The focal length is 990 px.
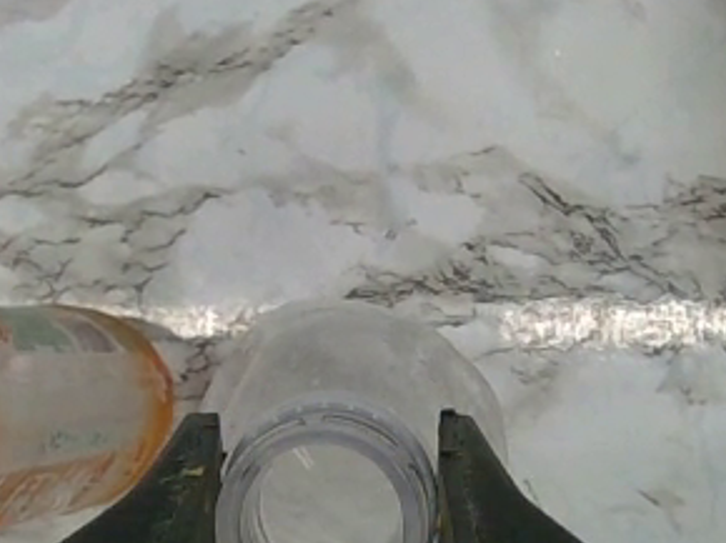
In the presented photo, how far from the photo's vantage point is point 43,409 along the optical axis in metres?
0.226

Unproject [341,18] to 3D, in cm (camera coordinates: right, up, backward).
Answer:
(-0.7, 8.8, -34.6)

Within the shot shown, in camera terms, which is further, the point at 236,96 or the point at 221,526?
the point at 236,96

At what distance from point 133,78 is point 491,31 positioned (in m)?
0.127

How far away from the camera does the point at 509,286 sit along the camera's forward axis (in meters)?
0.330

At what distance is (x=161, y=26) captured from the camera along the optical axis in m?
0.353

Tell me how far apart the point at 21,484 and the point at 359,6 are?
0.203 meters

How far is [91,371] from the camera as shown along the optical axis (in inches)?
10.43

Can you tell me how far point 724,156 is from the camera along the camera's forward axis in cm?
32.7

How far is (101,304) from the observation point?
1.127 ft

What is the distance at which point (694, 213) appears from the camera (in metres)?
0.326

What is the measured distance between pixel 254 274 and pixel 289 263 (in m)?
0.013

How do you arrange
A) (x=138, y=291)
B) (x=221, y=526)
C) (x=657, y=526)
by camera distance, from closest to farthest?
(x=221, y=526) < (x=657, y=526) < (x=138, y=291)

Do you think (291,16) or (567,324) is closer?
(567,324)

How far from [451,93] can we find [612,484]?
0.142m

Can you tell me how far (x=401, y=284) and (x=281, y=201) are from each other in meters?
0.050

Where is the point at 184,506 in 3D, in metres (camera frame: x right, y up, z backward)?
(-0.019, -0.026, -0.106)

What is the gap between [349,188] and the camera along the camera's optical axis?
339 mm

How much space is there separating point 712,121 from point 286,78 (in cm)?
14.6

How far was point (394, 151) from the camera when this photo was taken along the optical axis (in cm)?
33.9

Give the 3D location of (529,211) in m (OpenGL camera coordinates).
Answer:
(0.056, 0.020, -0.332)

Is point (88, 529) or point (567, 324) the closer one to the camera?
point (88, 529)

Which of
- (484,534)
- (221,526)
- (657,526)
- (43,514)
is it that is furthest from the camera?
(657,526)
